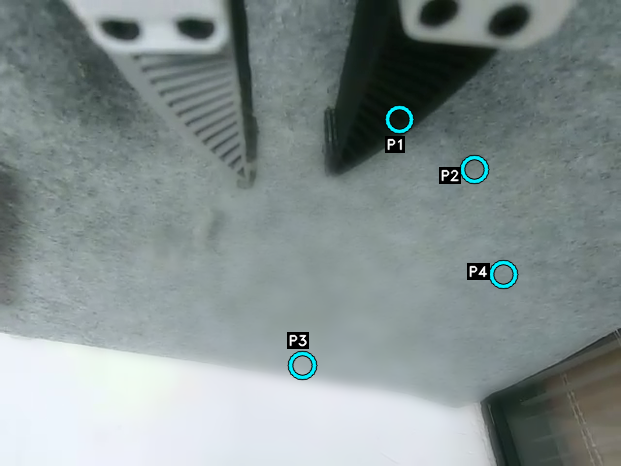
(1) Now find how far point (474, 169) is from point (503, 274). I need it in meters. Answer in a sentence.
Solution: The distance is about 0.117 m.
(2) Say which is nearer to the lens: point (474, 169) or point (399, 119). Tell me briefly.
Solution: Point (399, 119).
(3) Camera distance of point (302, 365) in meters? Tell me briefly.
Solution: Estimated at 0.455 m.
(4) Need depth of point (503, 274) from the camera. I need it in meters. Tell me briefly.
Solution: About 0.339 m from the camera.
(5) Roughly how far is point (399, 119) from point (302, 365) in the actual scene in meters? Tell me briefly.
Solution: Best guess: 0.388 m.
